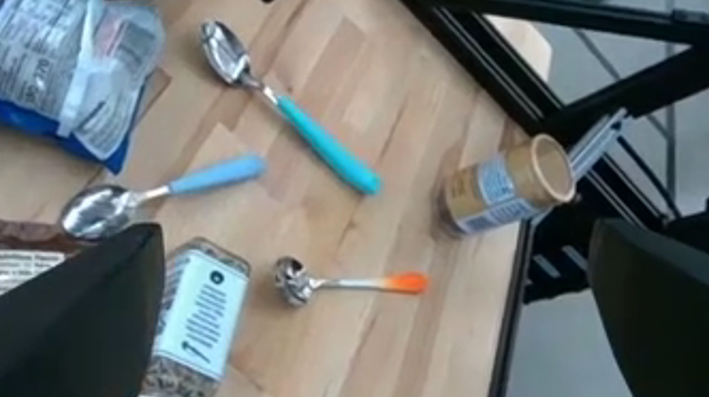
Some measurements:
Operator: Should the gripper go down or up in the frame to widen its gap from the spice jar at pixel (x=210, y=272)?
Robot: up
Operator: How should the gripper move sideways to line up with the spice jar at pixel (x=210, y=272): to the left or to the right?
Robot: left
